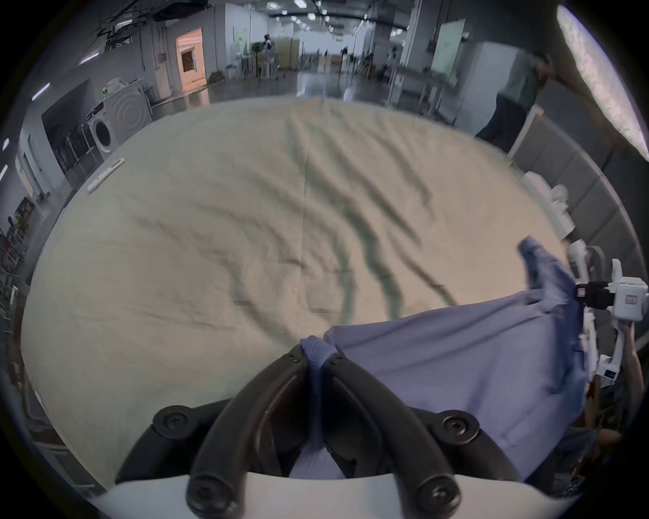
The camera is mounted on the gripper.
A string stretched from the surface at column 205, row 317 to the surface at column 375, row 228 would measure 21 cm.
The depth of the surface at column 226, row 390 is 13 cm.
From the viewpoint of this photo, the surface at column 284, row 311 is 17 cm away.
The surface at column 185, row 185 and the surface at column 193, row 161 are 9 cm apart.
